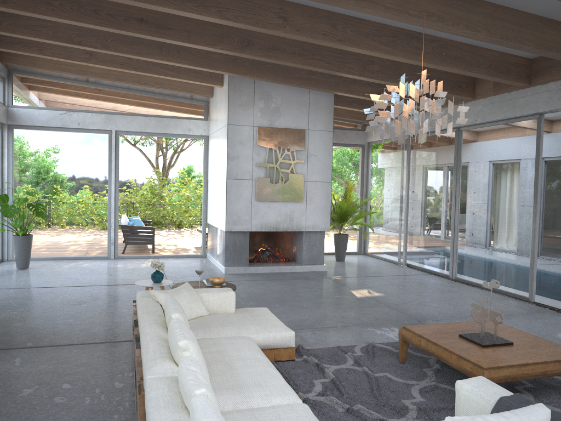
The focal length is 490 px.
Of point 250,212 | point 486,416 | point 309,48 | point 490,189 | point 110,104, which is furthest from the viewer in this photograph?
point 110,104

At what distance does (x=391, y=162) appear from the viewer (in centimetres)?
1077

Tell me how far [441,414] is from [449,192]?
6.13 m

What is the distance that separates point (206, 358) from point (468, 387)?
5.87 feet

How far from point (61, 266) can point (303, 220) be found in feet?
15.1

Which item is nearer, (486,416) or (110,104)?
(486,416)

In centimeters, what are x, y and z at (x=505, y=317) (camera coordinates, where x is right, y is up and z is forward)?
(286, -136, 619)

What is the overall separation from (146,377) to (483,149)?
709 centimetres

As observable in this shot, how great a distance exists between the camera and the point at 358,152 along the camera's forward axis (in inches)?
465

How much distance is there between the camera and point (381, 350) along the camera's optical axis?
4782 millimetres

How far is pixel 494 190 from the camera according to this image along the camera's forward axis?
785 centimetres

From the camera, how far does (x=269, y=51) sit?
6987mm

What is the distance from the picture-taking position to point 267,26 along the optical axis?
5.76 m

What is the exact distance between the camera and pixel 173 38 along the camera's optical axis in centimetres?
658

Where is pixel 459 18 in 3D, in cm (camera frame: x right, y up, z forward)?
(191, 204, 519)

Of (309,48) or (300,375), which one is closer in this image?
(300,375)

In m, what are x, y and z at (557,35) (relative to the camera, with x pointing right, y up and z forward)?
(3.19, 2.02, 5.59)

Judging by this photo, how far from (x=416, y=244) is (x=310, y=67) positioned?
4.58 meters

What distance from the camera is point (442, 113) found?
337cm

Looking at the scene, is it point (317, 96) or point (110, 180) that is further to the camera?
point (110, 180)

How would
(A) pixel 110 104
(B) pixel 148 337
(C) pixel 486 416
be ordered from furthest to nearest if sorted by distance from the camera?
(A) pixel 110 104
(B) pixel 148 337
(C) pixel 486 416

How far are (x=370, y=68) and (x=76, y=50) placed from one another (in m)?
4.96

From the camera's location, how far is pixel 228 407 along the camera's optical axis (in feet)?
9.37
